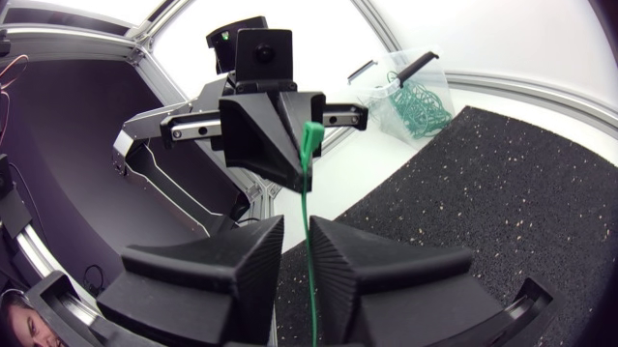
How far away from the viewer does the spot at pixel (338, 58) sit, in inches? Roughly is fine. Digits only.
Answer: 27
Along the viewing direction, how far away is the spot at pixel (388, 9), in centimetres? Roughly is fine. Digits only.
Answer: 55
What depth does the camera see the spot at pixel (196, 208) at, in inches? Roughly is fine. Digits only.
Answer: 16
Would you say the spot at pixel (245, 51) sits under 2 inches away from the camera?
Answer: no
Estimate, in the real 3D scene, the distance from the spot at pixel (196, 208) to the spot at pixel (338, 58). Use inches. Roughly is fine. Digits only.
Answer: 25
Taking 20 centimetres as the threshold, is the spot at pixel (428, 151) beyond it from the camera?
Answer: yes
